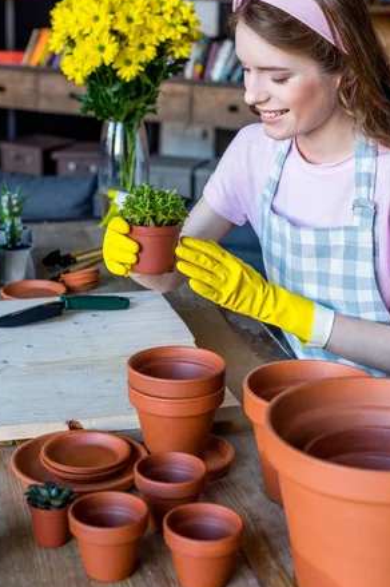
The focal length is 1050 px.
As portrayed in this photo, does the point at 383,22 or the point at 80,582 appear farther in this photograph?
the point at 383,22

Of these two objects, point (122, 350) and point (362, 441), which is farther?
point (122, 350)

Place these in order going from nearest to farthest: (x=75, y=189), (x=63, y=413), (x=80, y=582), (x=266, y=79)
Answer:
1. (x=80, y=582)
2. (x=63, y=413)
3. (x=266, y=79)
4. (x=75, y=189)

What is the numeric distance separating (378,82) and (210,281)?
0.43 metres

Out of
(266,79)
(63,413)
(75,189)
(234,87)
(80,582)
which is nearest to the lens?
(80,582)

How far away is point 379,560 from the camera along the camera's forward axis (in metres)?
0.90

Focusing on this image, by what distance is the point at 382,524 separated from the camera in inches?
34.2

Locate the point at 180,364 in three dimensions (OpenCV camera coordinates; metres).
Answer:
(-0.02, 0.08, 1.21)

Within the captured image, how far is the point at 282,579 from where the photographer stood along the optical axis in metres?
1.01

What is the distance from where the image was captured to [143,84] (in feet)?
7.13

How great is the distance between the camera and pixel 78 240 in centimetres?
236

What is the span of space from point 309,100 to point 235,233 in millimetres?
1653

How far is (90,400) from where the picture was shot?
1354 millimetres

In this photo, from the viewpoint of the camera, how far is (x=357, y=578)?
36.0 inches

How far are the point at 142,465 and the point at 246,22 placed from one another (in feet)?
2.50

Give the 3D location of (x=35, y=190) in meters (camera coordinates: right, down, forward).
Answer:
(-0.48, -0.31, 3.16)

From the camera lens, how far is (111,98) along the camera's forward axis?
2.17 meters

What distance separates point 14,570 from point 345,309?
837 millimetres

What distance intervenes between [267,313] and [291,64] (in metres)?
0.37

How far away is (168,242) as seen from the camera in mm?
1523

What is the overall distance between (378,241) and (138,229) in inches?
16.0

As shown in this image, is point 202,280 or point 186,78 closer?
point 202,280

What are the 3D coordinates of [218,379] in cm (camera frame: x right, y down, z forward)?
(3, 9, 114)
